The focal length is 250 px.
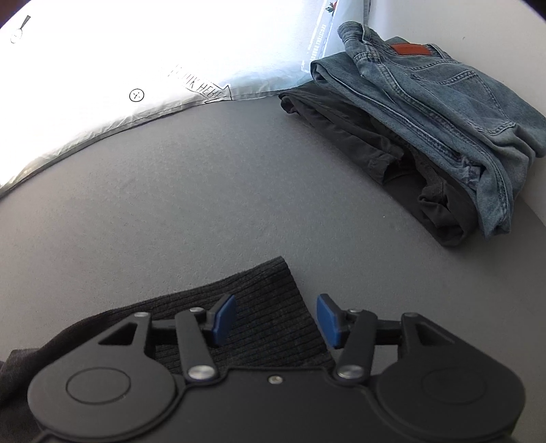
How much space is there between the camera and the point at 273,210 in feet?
0.811

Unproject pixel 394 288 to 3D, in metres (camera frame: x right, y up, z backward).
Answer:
(0.097, -0.043, -0.195)

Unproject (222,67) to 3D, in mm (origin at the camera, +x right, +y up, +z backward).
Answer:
(-107, 322, -398)

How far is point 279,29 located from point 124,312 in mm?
509

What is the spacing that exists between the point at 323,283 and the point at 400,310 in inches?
2.68

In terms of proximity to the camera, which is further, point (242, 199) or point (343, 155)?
point (343, 155)

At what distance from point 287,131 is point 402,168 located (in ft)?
0.569

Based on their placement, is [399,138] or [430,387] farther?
[399,138]

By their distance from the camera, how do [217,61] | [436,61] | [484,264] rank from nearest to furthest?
[484,264] → [436,61] → [217,61]

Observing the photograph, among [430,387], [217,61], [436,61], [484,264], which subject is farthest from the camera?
[217,61]

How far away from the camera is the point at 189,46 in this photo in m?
0.342

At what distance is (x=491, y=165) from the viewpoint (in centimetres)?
17.0

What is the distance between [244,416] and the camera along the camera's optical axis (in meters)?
0.042

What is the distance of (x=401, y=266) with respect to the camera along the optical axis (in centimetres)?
20.9

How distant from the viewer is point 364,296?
0.191m

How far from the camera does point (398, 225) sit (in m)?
0.240

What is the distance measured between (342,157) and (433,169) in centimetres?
11.9

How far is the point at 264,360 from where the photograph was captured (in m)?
0.139

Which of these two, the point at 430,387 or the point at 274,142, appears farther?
the point at 274,142

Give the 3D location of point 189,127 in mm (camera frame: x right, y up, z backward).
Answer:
(-143, 175, -361)

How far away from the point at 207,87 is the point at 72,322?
0.447m

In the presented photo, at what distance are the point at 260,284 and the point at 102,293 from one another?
145mm

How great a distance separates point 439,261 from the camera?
211 mm
